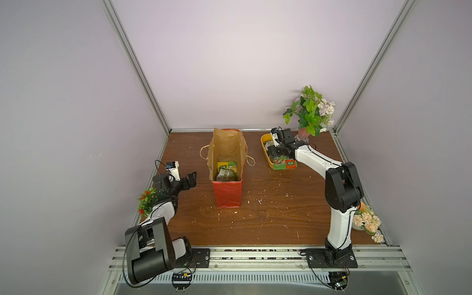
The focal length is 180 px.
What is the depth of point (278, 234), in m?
0.812
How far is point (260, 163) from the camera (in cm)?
106.5
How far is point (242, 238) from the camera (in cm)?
80.4
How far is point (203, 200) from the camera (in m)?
0.932
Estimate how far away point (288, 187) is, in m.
0.961
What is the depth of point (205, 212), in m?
0.883
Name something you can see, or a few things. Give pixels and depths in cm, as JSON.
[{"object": "small red flower plant", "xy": [148, 198], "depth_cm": 75.7}, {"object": "green plant in glass vase", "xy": [310, 108], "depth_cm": 88.8}]
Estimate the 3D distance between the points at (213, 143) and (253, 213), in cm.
39.6
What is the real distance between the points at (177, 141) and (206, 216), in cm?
55.5
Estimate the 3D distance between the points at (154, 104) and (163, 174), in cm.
54.6
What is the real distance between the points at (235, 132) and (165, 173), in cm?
38.3
